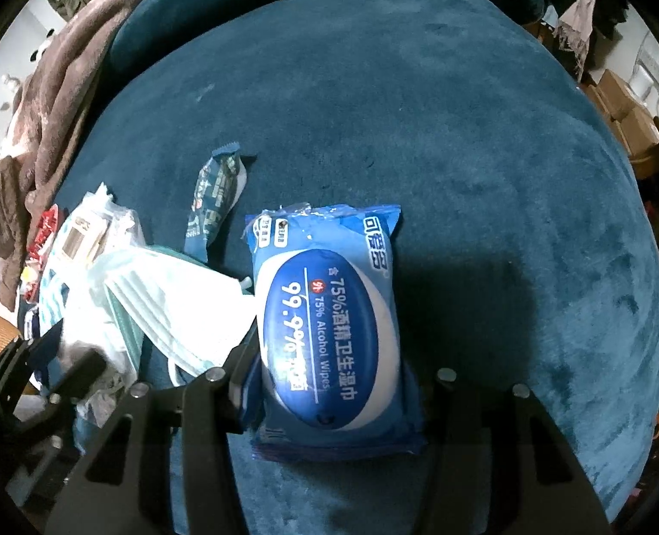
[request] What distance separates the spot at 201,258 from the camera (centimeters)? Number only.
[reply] 13.4
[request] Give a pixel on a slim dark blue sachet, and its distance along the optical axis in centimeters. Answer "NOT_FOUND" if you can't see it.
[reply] 214,202, 14.1 cm
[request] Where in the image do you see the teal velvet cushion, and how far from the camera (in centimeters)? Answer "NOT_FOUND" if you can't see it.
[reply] 460,168, 12.5 cm
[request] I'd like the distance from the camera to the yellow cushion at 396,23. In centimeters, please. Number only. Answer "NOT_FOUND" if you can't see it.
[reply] NOT_FOUND
